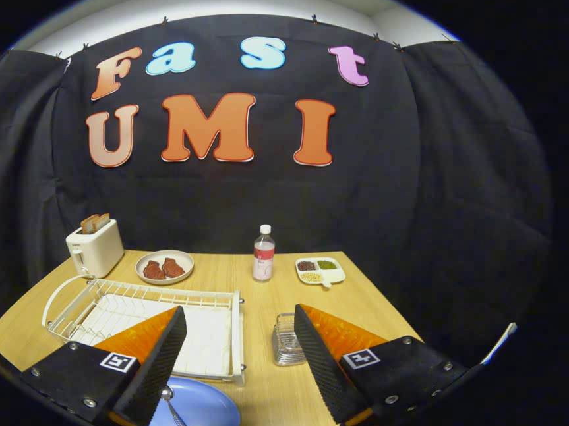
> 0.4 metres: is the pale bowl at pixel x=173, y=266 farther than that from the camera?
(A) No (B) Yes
B
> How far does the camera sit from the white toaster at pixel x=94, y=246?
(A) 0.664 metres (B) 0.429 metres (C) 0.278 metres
B
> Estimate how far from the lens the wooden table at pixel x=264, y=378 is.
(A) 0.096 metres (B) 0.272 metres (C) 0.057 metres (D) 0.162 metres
B
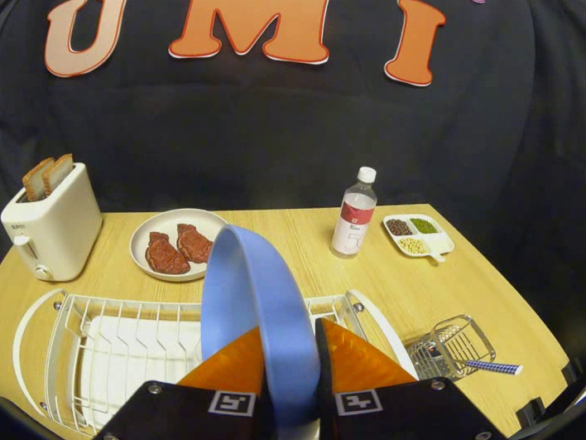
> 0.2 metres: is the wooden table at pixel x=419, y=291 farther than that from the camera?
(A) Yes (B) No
A
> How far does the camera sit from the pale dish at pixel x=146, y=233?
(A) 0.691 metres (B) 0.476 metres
B
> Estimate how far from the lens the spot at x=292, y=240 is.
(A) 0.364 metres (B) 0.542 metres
B
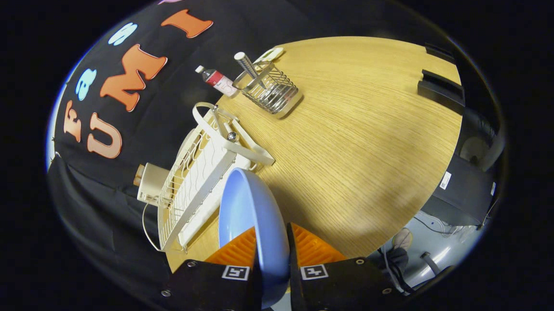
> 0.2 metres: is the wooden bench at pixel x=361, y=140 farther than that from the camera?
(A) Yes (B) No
B
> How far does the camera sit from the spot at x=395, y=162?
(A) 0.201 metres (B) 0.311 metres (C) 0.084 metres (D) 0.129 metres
D
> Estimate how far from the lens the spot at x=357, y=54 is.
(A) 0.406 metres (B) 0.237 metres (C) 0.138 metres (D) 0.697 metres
B
